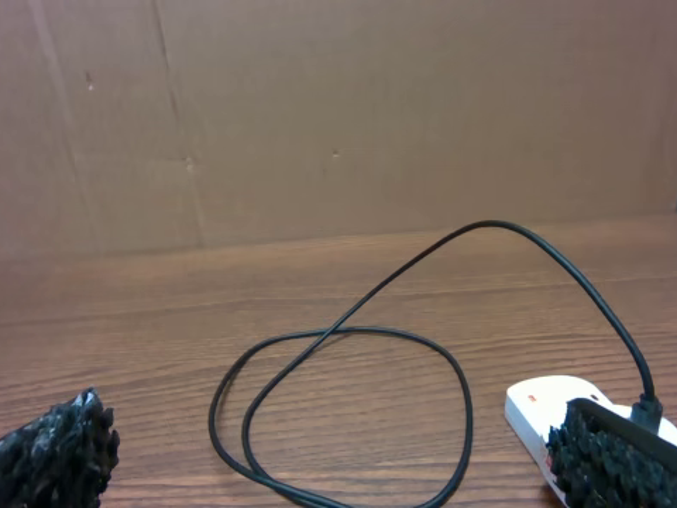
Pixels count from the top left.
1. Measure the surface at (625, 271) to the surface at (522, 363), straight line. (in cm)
21.1 centimetres
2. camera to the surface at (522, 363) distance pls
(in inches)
14.7 inches
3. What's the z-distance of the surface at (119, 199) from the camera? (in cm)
61.3 centimetres
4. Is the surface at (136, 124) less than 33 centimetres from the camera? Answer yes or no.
no
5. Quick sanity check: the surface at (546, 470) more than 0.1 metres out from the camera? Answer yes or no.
yes
